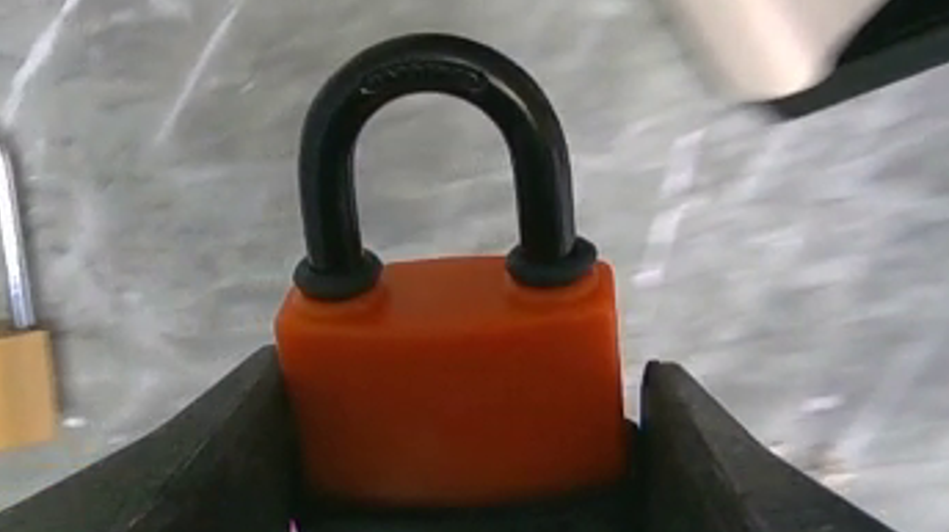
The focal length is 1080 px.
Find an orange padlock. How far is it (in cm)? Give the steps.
Position in the image: (453, 381)
Edge pixels: (274, 339), (617, 305)
Size in the image = √((617 − 274)² + (339 − 305)²) = 345 px
Physical size ≈ 4.1 cm
Depth = focal length × physical size / size in the image = 1080 × 4.1 / 345 = 12.8 cm
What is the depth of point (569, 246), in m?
0.129
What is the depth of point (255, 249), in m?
0.258
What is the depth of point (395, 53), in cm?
11.9
